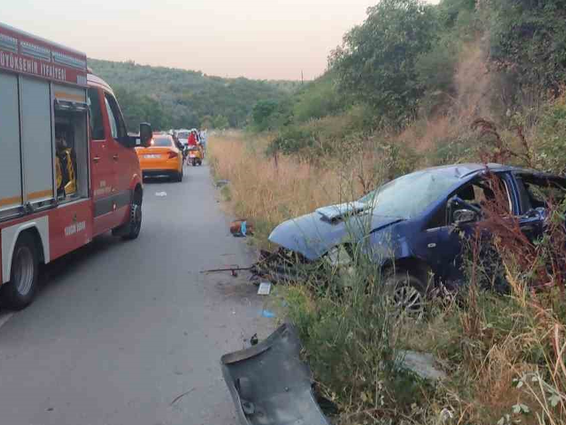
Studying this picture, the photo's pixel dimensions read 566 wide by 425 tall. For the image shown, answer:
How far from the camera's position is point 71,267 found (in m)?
9.34

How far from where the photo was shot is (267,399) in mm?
4425

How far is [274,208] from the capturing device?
1128 centimetres

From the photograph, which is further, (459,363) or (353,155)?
(353,155)

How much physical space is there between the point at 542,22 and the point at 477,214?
10030 mm

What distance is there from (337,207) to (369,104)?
1809 cm

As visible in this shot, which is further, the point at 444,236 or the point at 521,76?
the point at 521,76

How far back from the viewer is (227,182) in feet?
71.5

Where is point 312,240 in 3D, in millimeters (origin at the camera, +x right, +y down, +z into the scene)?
(264, 257, 6483)

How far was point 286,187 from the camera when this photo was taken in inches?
517

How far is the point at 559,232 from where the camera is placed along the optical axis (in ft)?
14.5

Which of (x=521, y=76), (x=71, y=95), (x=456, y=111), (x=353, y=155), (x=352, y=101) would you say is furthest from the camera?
(x=352, y=101)

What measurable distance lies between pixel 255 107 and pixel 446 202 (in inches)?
1723

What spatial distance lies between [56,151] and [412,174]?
4.17 metres

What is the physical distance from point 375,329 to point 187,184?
20.2m

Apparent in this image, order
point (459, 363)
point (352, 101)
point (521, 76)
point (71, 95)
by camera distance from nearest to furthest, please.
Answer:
1. point (459, 363)
2. point (71, 95)
3. point (521, 76)
4. point (352, 101)

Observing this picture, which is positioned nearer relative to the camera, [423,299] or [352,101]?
[423,299]

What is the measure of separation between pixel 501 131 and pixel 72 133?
892 cm

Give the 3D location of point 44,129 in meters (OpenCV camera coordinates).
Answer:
(-2.64, -0.92, 7.61)

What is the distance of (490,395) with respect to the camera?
3915 mm

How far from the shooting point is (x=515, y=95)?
640 inches

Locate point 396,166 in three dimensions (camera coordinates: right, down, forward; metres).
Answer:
(2.06, -0.85, 12.94)

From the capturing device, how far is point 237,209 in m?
14.2
